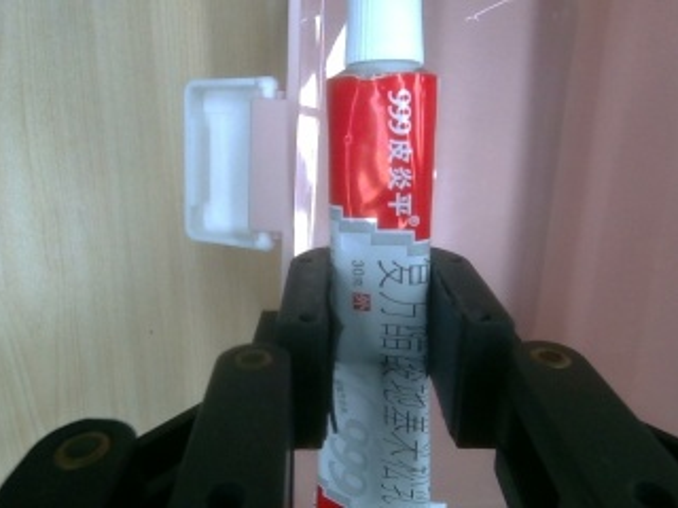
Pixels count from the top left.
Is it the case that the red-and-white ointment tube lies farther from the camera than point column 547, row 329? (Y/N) N
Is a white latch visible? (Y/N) Y
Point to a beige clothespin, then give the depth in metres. No beige clothespin visible
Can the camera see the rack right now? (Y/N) N
